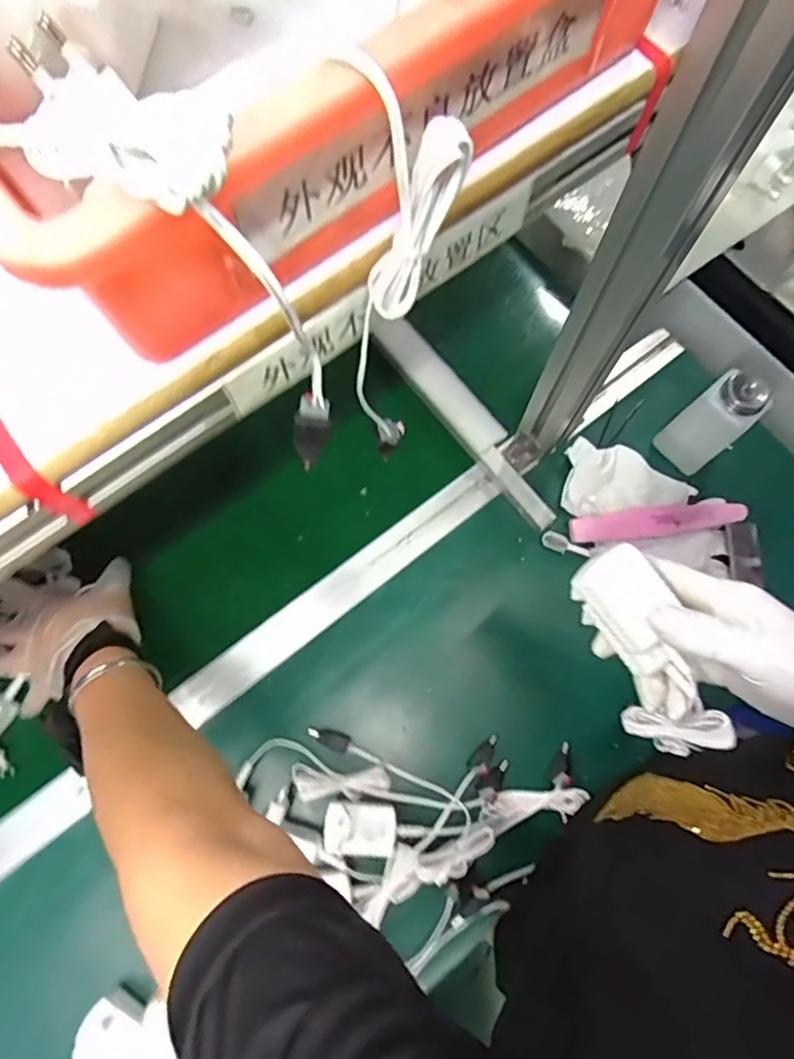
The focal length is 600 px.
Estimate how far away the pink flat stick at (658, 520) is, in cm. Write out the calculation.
Edges: (568, 533), (748, 509)
Physical size ≈ 17.9 cm
Apparent size = sqrt((748 - 568)^2 + (533 - 509)^2) = 182 px
Distance from the camera = focal length * physical size / apparent size = 600 * 17.9 / 182 = 59.0 cm
